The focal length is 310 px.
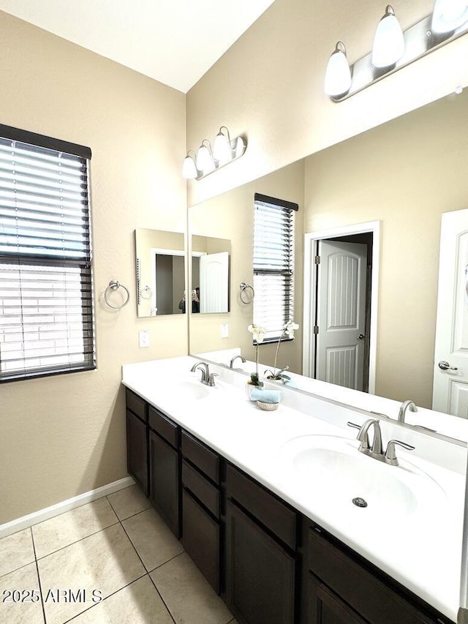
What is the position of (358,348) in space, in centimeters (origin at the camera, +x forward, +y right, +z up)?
(135, 54, -16)

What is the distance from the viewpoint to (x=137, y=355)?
2.23 m

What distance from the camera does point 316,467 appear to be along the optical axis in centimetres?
118

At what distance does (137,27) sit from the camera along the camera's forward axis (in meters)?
1.76

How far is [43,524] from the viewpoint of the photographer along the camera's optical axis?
6.22ft

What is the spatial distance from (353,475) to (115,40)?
2.59m

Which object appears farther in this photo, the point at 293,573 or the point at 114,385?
the point at 114,385

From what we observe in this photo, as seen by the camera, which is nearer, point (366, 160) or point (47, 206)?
point (366, 160)

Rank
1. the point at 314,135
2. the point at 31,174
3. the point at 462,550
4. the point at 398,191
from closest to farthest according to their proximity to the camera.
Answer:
the point at 462,550
the point at 398,191
the point at 314,135
the point at 31,174

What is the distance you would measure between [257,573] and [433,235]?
4.44 ft

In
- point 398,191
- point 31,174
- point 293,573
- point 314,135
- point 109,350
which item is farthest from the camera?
point 109,350

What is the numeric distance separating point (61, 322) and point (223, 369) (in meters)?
1.08

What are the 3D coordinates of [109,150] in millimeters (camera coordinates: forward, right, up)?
(2025, -819, 1061)

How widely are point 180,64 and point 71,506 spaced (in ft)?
9.87

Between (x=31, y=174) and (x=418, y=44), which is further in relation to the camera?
(x=31, y=174)

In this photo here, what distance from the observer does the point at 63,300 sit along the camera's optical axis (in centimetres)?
192

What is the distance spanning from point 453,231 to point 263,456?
1.02 metres

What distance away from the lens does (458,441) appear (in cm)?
104

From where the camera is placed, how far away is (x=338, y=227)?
1.38 m

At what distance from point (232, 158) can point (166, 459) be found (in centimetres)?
182

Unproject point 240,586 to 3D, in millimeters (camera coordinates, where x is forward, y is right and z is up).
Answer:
(1196, 27, -1063)

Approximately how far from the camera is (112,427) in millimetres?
2168

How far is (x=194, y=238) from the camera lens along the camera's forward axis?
2.38 m
